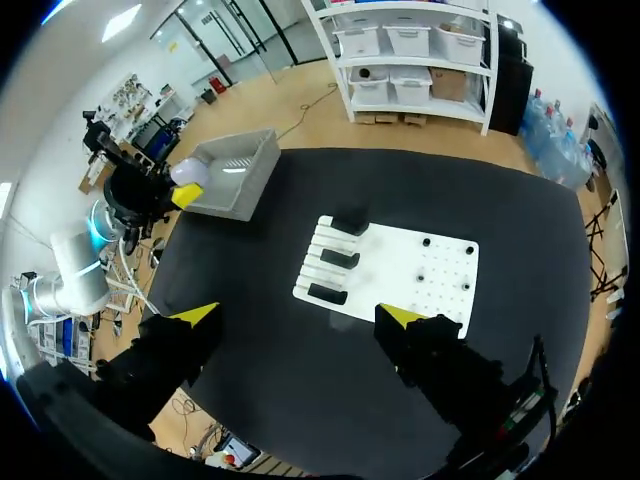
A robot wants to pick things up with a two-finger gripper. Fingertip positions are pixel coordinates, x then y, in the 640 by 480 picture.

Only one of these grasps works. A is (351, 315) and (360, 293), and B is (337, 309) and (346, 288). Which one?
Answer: B

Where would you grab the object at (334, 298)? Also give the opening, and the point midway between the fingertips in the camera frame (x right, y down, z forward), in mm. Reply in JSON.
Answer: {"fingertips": [[326, 308], [334, 283]], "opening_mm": 42, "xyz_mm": [38, 101, 327]}

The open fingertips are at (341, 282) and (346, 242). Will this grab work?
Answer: Yes

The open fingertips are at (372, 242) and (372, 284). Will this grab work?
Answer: No

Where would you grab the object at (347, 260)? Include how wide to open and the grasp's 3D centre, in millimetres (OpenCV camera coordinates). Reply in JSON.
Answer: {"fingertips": [[338, 273], [346, 250]], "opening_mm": 41, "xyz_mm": [57, 46, 337]}

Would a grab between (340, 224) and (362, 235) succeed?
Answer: No

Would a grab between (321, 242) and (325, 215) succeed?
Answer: No

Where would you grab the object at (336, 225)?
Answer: [[345, 243], [351, 217]]

